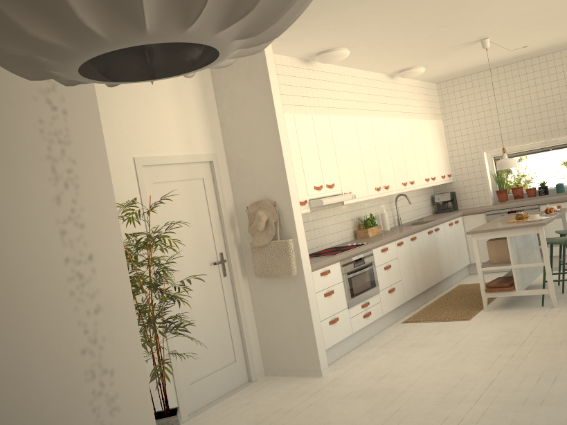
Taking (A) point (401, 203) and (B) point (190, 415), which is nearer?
(B) point (190, 415)

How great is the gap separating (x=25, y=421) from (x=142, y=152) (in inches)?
122

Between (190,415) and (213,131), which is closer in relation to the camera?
(190,415)

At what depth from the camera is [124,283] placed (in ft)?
7.09

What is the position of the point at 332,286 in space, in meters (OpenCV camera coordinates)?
(0.45, 0.68, 5.62)

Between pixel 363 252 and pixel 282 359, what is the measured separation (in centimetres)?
146

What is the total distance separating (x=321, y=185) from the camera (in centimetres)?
615

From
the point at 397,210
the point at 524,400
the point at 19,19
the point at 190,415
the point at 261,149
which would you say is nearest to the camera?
the point at 19,19

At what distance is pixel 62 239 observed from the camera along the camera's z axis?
1.98 meters

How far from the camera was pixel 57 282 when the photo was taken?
6.38ft

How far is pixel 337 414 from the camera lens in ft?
13.9

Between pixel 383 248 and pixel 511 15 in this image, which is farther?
pixel 383 248

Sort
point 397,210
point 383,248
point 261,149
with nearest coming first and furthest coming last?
point 261,149 < point 383,248 < point 397,210

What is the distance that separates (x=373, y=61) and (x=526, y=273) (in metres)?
2.90

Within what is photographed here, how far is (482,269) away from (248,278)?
2.59 metres

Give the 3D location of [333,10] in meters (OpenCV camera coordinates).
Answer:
(0.39, -1.56, 4.74)

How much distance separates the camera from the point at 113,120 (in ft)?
14.7

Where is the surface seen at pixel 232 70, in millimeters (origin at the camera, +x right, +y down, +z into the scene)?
(-446, -1239, 5348)

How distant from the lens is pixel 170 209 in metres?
4.90

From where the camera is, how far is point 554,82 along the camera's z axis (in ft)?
27.8

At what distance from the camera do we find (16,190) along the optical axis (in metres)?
1.88

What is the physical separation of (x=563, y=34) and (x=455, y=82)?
6.77 feet

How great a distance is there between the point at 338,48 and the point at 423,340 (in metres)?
2.91
